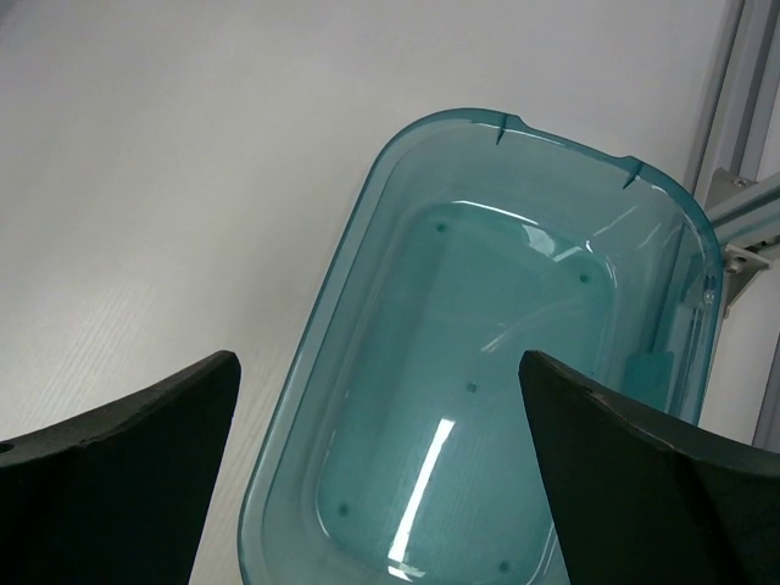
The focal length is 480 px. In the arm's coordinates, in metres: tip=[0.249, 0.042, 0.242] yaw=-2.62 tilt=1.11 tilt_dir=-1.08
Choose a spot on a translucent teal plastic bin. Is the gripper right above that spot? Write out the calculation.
Translucent teal plastic bin: pixel (500, 238)
Going straight down, the gripper lands at: (364, 391)
Error right in the image: about 0.112 m
Error up in the image: about 0.127 m
Image right, in the arm's axes = (cos(yaw), sin(yaw)) = (cos(-2.62), sin(-2.62)) = (-0.867, -0.498)
Image up, in the arm's axes = (-sin(yaw), cos(yaw)) = (0.498, -0.867)
Move = error right * image right + error up * image up = 0.112 * (-0.867, -0.498) + 0.127 * (0.498, -0.867) = (-0.034, -0.166) m
Goal = tip + move = (0.249, 0.042) + (-0.034, -0.166) = (0.215, -0.124) m
Distance to move = sqrt((-0.034)^2 + (-0.166)^2) = 0.169 m
Lined up (within 0.02 m)? 0.169 >= 0.02, so no
